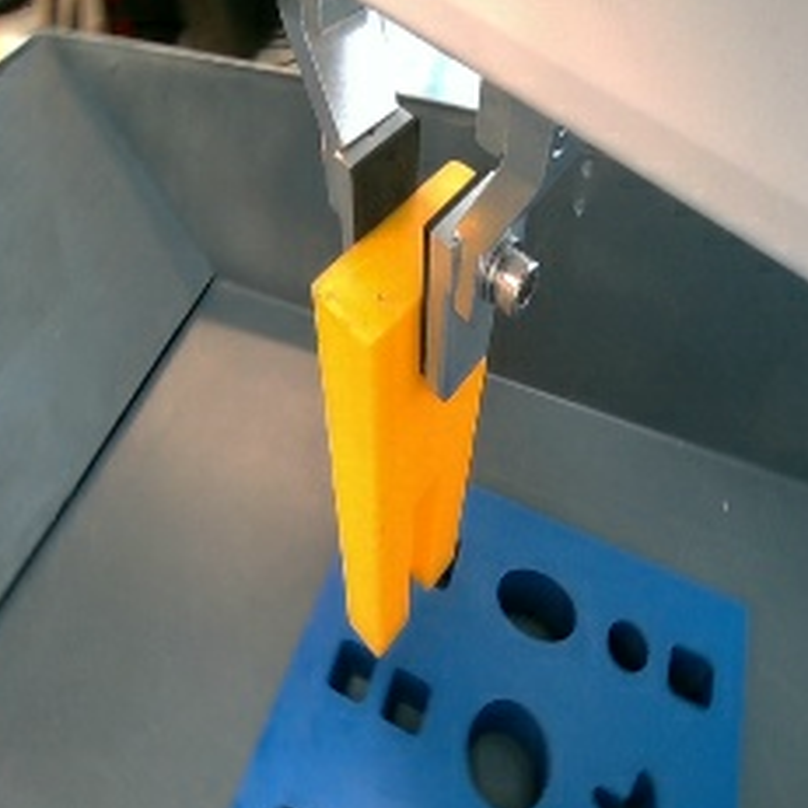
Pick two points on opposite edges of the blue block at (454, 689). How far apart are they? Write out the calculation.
True size ≈ 24.6 cm
Endpoints: (285, 689), (743, 689)
Size in pixels = 743 - 285 = 458 px
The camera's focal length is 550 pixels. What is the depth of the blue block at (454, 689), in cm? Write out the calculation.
Depth = focal length * true size / size in pixels = 550 * 24.6 / 458 = 29.5 cm
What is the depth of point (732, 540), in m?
0.378
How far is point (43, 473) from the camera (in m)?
0.415
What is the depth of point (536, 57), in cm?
7.3
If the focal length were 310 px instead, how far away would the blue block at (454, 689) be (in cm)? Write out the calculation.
Depth = focal length * true size / size in pixels = 310 * 24.6 / 458 = 16.7 cm
